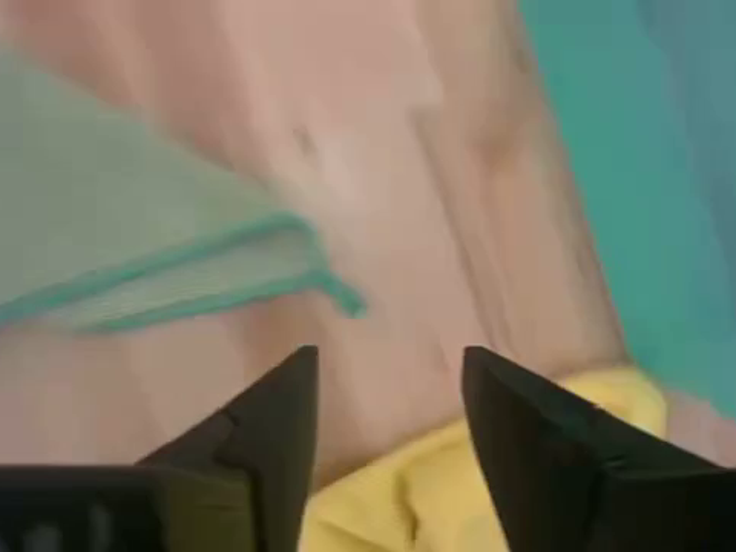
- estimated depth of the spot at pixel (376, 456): 227mm
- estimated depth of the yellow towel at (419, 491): 222mm
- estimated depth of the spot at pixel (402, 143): 235mm
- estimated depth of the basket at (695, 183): 276mm
